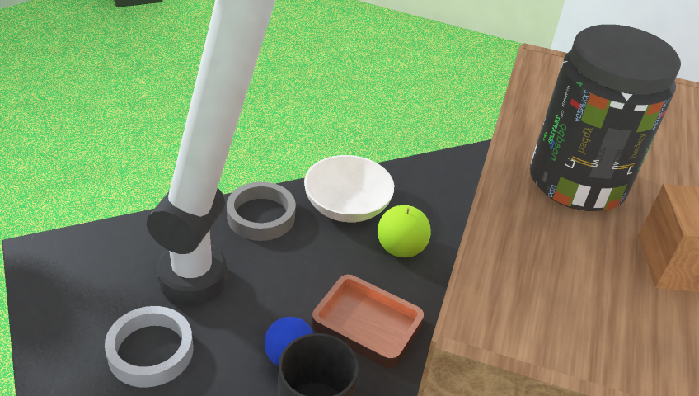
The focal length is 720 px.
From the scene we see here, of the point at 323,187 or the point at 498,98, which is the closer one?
the point at 323,187

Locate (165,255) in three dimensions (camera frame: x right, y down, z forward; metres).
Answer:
(-0.235, 0.073, 0.922)

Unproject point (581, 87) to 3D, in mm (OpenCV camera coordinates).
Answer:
(163, -77, 509)

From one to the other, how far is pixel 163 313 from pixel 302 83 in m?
2.091

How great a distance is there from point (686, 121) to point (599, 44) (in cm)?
21.6

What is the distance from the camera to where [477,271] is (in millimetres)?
515

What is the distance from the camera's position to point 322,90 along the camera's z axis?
2.850m

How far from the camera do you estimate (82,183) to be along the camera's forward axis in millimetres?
2345

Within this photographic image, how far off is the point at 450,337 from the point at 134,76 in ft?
8.465

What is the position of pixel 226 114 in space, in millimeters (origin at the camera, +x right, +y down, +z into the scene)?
(-122, -83, 714)

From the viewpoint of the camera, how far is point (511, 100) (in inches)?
26.83

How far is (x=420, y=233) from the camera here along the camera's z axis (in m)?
0.961

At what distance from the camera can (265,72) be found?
9.561ft

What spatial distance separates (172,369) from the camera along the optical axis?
0.817m

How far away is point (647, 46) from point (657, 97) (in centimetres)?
4.3

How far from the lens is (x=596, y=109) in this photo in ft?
1.666

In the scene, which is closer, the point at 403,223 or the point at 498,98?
the point at 403,223

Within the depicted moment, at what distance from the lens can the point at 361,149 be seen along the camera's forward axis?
259.0 cm

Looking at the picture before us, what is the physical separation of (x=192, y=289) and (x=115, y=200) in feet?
4.986

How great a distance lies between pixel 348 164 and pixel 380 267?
0.618 ft

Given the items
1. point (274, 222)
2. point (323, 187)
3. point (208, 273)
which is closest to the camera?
point (208, 273)

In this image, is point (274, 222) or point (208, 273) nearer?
point (208, 273)

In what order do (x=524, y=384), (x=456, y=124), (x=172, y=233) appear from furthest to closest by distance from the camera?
1. (x=456, y=124)
2. (x=172, y=233)
3. (x=524, y=384)
